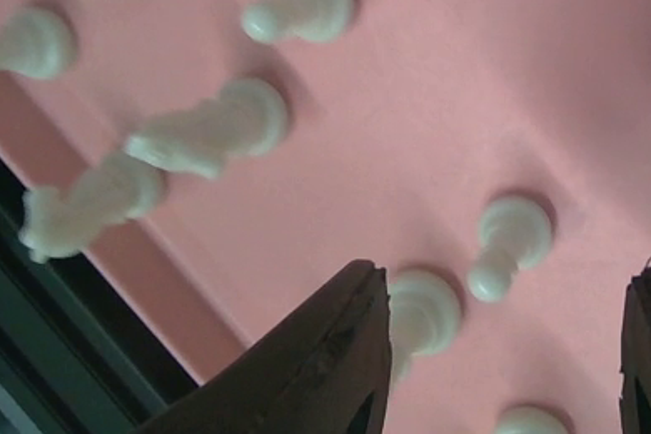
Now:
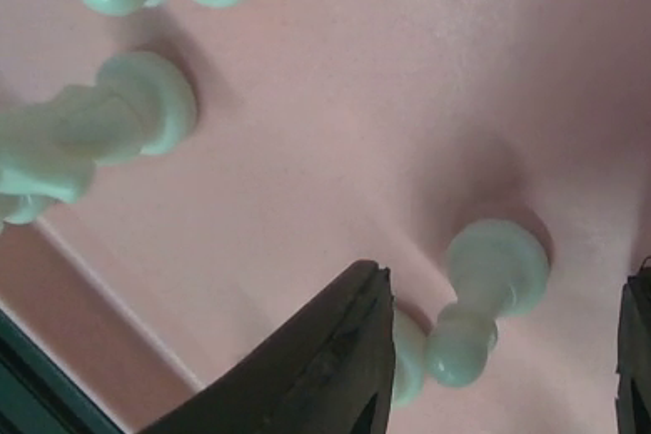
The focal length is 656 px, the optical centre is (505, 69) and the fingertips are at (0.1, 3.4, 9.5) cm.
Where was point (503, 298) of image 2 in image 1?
[518, 259]
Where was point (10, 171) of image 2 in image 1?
[177, 153]
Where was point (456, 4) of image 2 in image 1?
[489, 41]
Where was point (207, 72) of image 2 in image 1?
[300, 92]
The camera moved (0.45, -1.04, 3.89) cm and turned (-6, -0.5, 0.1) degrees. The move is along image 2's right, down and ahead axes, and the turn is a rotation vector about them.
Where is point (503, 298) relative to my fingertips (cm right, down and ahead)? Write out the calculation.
Match in image 1: (518, 259)
Lens distortion: small
With the camera's turn undone = (518, 259) rotated by (6, 0.5, -0.1) degrees = (524, 186)
Shift in y = 186 - 298 = -112 px
Pixels from centre = 186 - 69 = 117 px
Depth = (focal length * move down - pixels from centre * move ahead) / shift = (656 * (-1.04) - 117 * 3.89) / (-112) = (-682.24 - 455.13) / (-112) = -1137.37 / (-112) = 10.2 cm
Right of the camera = (x - centre x) * depth / focal length = (503 - 505) * 10.2 / 656 = 0.0 cm
Down from the camera = (y - centre y) * depth / focal length = (298 - 69) * 10.2 / 656 = 3.6 cm
From the fingertips = (right, down, depth) - fingertips = (0.0, 3.6, 10.2) - (0.1, 3.4, 9.5) = (-0.1, 0.2, 0.7) cm
Would the fingertips close on that exact spot? maybe
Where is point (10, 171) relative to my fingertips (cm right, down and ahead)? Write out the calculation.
Match in image 1: (177, 153)
Lens distortion: small
With the camera's turn undone = (177, 153) rotated by (6, 0.5, -0.1) degrees = (187, 84)
Shift in x = 187 - 10 = 177 px
Pixels from centre = 187 - 505 = -318 px
Depth = (focal length * move right - pixels from centre * move ahead) / shift = (656 * 0.45 - (-318) * 3.89) / 177 = (295.2 - (-1237.02)) / 177 = 1532.22 / 177 = 8.7 cm
Right of the camera = (x - centre x) * depth / focal length = (10 - 505) * 8.7 / 656 = -6.6 cm
Down from the camera = (y - centre y) * depth / focal length = (171 - 69) * 8.7 / 656 = 1.4 cm
From the fingertips = (right, down, depth) - fingertips = (-6.6, 1.4, 8.7) - (0.1, 3.4, 9.5) = (-6.7, -2.0, -0.8) cm
Would the fingertips close on that exact spot? no
